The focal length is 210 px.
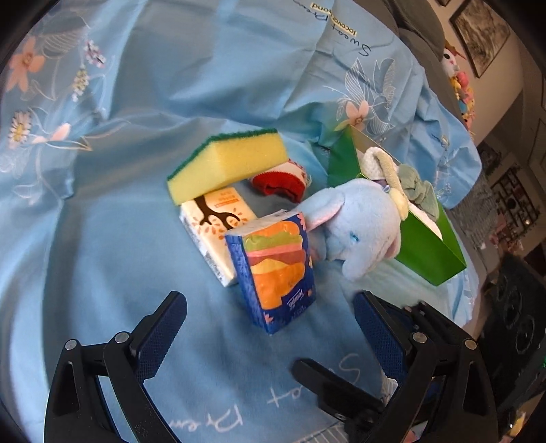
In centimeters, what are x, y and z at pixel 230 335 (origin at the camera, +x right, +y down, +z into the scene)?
(-2.9, 7.2, 13.3)

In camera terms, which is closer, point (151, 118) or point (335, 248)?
point (335, 248)

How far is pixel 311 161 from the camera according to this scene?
0.981 feet

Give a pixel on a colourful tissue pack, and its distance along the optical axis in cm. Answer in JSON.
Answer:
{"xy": [276, 269], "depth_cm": 12.6}

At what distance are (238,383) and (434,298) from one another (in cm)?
33.0

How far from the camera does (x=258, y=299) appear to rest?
0.409ft

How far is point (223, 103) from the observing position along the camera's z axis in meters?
0.255

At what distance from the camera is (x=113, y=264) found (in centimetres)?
12.3

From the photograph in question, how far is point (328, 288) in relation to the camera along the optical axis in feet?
0.619

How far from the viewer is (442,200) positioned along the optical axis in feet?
2.265

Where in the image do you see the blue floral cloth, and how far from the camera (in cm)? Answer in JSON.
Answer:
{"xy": [102, 238], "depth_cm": 12.8}

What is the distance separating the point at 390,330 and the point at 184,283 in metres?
0.134

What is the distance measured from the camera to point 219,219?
0.520ft

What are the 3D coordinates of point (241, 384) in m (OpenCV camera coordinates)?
(-0.020, 0.103, 0.114)

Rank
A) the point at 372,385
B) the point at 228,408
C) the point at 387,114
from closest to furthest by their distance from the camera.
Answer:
1. the point at 228,408
2. the point at 372,385
3. the point at 387,114

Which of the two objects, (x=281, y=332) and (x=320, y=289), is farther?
(x=320, y=289)

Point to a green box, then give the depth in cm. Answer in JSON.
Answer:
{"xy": [430, 245], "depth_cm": 23.0}

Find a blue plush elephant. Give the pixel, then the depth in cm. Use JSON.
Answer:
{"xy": [361, 224], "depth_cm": 14.4}

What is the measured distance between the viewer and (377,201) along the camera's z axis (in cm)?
14.3

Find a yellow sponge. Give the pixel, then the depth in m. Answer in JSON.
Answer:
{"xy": [228, 163], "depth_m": 0.115}

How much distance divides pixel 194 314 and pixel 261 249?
0.226 feet

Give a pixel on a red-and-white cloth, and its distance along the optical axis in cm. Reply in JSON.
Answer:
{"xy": [280, 184], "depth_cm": 22.0}
